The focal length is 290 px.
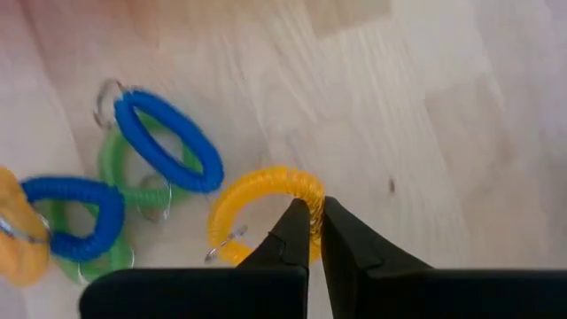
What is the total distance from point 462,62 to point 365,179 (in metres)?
0.09

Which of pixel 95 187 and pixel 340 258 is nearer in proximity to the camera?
pixel 340 258

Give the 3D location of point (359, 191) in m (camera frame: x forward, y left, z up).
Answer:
(0.156, -0.040, -0.016)

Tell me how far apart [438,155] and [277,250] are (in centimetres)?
13.1

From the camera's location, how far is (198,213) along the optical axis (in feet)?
0.49

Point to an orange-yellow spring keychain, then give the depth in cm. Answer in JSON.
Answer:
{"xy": [257, 213], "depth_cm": 15.1}

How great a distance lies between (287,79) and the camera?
0.510ft

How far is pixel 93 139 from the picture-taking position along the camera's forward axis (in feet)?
0.48

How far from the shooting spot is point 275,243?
70 millimetres

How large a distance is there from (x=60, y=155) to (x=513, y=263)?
251mm

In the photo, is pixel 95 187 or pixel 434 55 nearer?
pixel 95 187

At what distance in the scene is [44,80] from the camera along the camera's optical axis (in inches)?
5.70

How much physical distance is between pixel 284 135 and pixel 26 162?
5.14 inches

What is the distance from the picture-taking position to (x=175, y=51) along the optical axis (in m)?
0.15

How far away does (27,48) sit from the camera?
5.70 inches

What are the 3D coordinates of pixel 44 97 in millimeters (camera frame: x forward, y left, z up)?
(144, 122, 33)

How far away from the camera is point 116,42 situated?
149 millimetres
